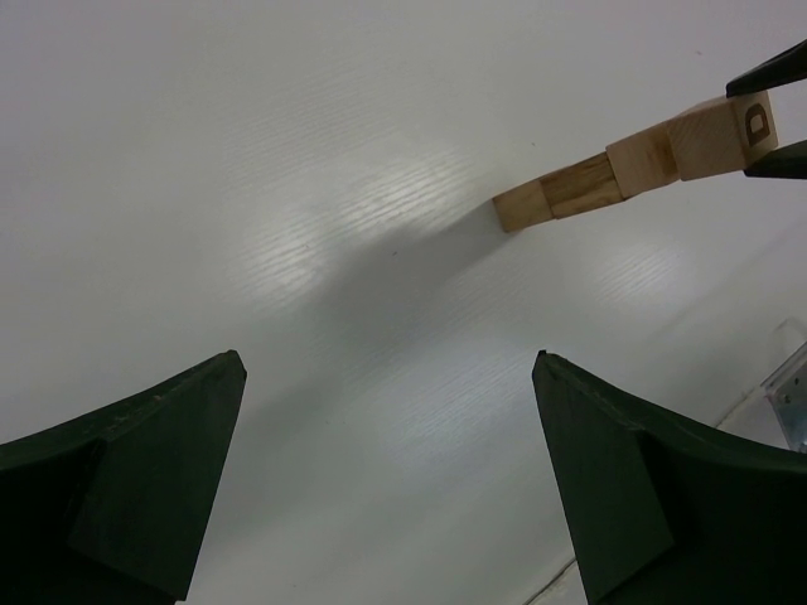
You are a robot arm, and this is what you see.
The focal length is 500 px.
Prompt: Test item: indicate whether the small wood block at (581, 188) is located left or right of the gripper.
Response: right

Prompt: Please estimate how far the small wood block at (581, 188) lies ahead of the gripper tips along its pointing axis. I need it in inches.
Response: 6

